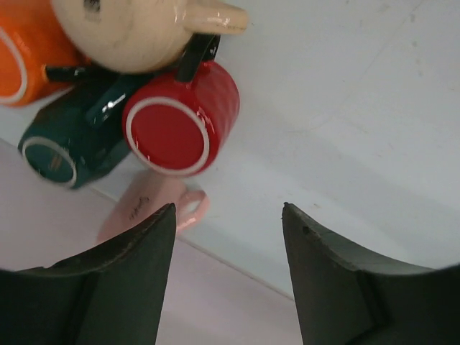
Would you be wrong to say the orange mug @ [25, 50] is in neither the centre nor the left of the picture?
yes
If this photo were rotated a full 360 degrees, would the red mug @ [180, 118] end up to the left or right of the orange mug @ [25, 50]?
right
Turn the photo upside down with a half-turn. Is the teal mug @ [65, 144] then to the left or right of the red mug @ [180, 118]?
right
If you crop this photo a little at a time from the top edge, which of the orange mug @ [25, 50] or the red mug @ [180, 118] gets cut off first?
the orange mug
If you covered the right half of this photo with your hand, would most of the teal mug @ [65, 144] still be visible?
yes
